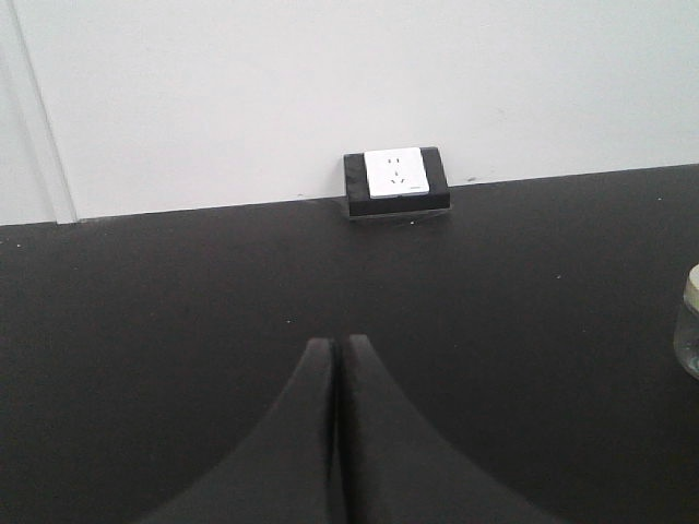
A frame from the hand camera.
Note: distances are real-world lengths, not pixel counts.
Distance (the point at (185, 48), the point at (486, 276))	50.1 cm
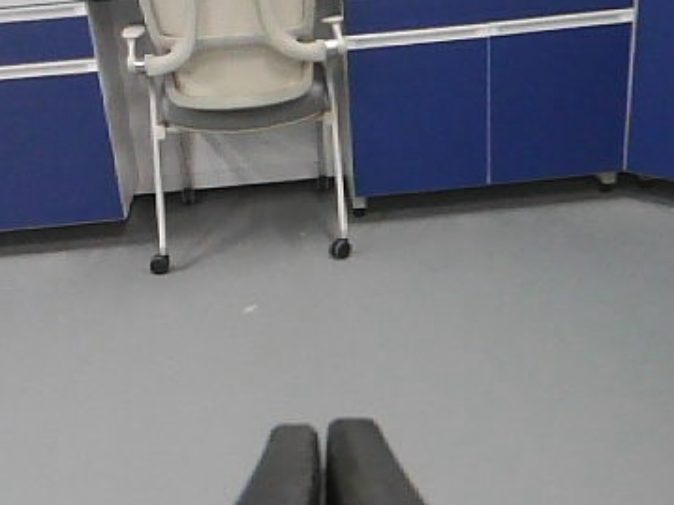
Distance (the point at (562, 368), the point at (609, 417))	18.2 cm
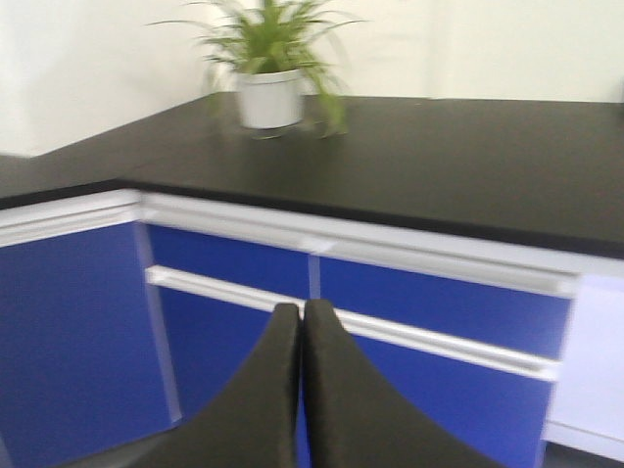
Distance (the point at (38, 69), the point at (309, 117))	61.6 cm
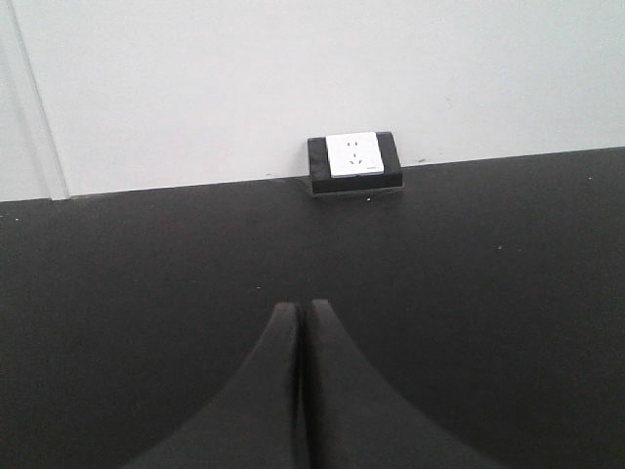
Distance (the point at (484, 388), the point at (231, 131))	57.4 cm
